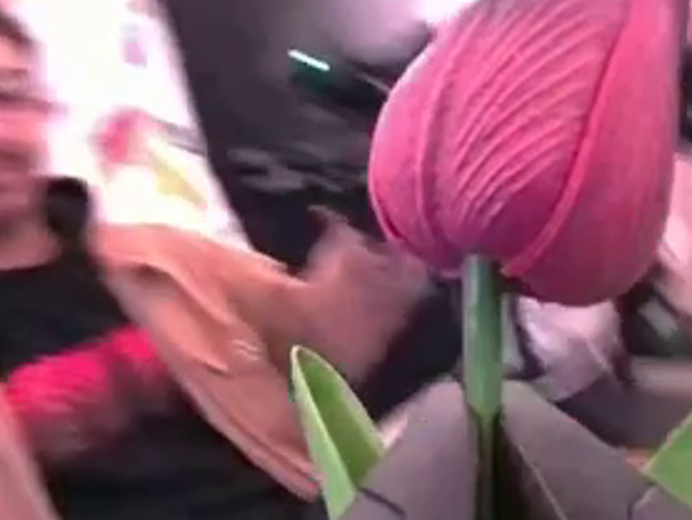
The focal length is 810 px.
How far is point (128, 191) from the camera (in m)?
1.988
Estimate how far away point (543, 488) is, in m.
0.074
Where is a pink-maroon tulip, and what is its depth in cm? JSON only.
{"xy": [523, 146], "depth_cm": 9.2}
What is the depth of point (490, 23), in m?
0.097
